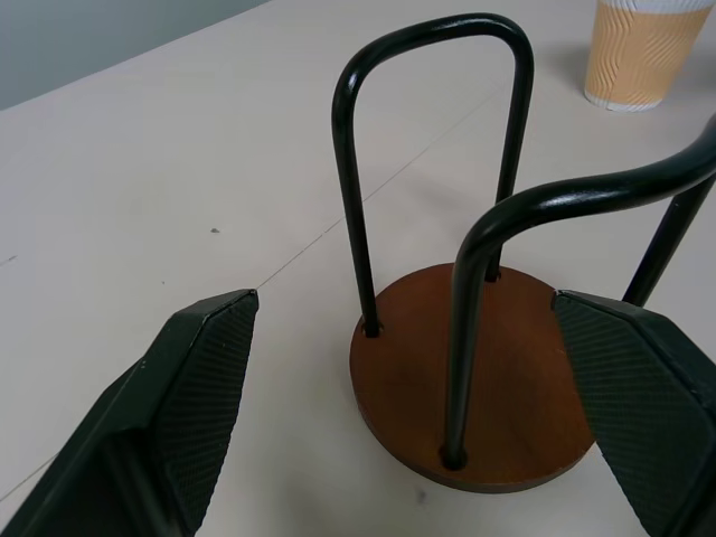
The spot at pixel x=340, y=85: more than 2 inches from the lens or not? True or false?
True.
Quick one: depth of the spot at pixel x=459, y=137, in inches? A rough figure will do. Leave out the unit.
13
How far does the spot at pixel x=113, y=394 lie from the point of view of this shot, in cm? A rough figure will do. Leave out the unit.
6
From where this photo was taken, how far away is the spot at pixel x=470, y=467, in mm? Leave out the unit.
156
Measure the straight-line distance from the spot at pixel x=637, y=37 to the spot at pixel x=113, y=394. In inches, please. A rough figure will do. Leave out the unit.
14
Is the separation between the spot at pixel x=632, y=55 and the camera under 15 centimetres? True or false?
False.
